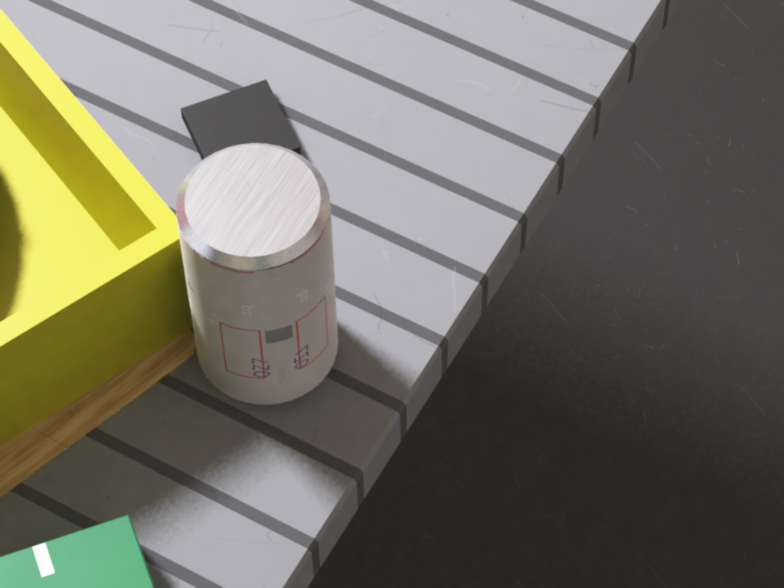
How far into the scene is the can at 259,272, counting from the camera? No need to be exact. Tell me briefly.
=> Looks like 980 millimeters.
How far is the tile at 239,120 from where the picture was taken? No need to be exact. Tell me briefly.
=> Estimated at 1158 millimeters.
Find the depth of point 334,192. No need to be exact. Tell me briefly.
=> It's 1143 millimeters away.
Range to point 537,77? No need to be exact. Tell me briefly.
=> 1181 millimeters, roughly.
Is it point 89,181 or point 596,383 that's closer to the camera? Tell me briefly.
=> Point 89,181 is closest.
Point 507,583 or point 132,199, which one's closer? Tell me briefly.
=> That would be point 132,199.
